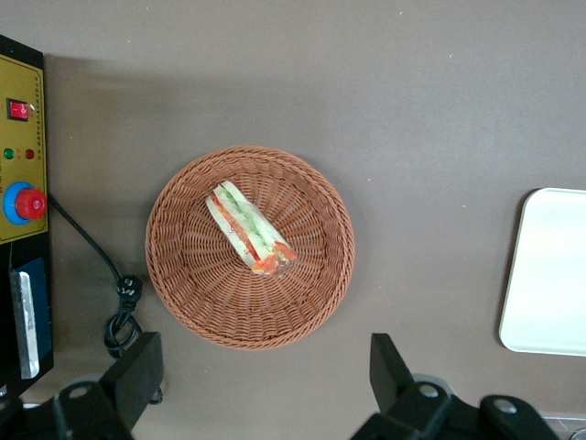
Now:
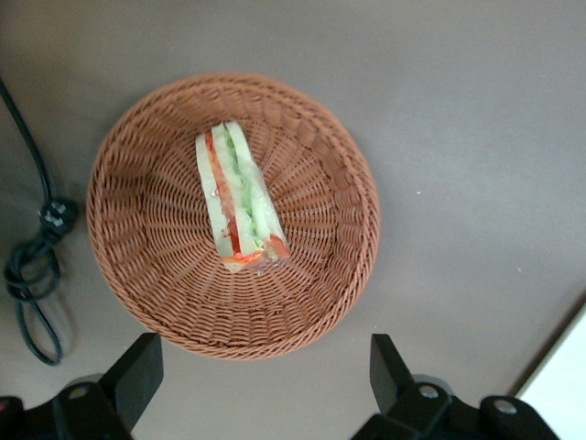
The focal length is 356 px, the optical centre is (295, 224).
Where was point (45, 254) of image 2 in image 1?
[128, 321]
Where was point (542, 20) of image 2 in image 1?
[401, 40]
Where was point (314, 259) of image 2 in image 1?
[315, 253]
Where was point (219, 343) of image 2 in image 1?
[271, 336]
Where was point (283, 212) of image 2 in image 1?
[281, 228]
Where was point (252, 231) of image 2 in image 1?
[262, 243]
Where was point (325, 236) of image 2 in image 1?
[316, 233]
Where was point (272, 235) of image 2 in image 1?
[276, 241]
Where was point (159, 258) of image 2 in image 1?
[208, 293]
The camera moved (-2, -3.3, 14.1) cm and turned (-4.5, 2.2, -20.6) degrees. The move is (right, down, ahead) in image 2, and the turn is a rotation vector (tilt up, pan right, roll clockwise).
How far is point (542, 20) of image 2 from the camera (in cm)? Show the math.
Match in image 1: (401, 40)
Lens distortion: small
Corrected for the turn = (401, 40) rotated by (4.5, -2.2, 20.6) degrees = (455, 56)
Disparity in x = 455 − 542 = -87 px
Pixels from centre = 455 − 295 = 160 px
Depth = (focal length × move right − pixels from centre × move ahead) ÷ disparity = (356 × (-2) − 160 × 14.1) ÷ (-87) = (-712 − 2256) ÷ (-87) = -2968 ÷ (-87) = 34.1 cm
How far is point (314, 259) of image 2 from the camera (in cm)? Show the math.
Match in image 1: (315, 253)
Lens distortion: small
Corrected for the turn = (315, 253) rotated by (4.5, -2.2, 20.6) degrees = (295, 228)
Disparity in y = 228 − 259 = -31 px
Pixels from centre = 228 − 224 = 4 px
Depth = (focal length × move down − pixels from centre × move ahead) ÷ disparity = (356 × (-3.3) − 4 × 14.1) ÷ (-31) = (-1174.8 − 56.4) ÷ (-31) = -1231.2 ÷ (-31) = 39.7 cm
